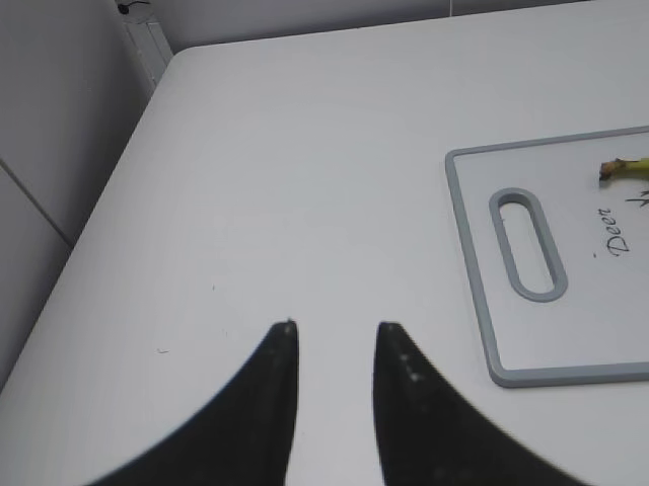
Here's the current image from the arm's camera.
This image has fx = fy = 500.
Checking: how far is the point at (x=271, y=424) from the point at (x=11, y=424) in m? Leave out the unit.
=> 0.391
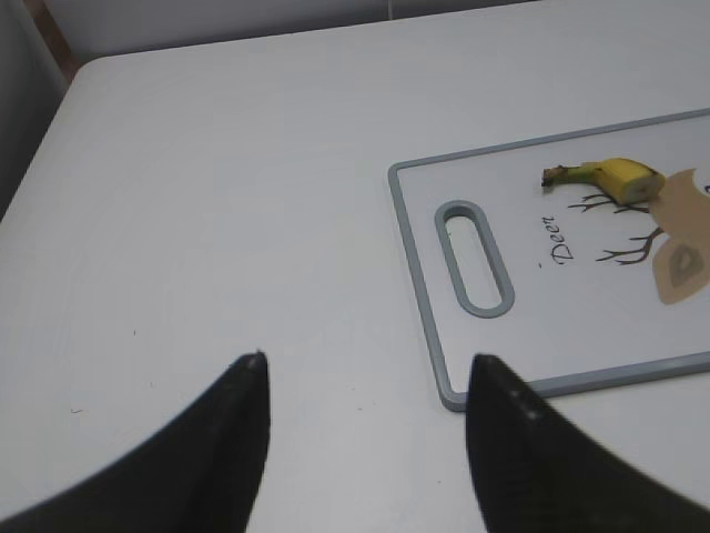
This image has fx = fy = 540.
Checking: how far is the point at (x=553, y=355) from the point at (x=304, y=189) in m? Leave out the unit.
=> 0.251
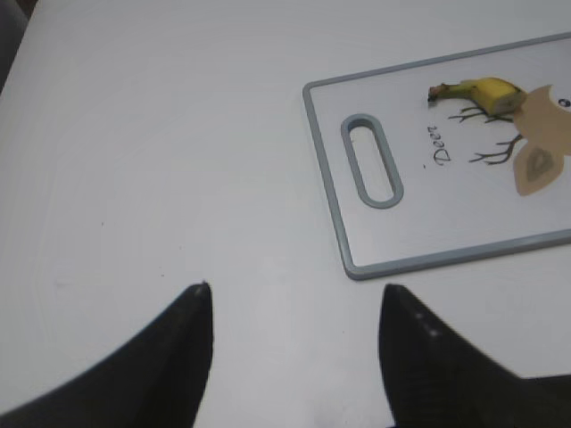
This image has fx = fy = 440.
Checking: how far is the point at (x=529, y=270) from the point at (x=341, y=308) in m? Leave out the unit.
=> 0.151
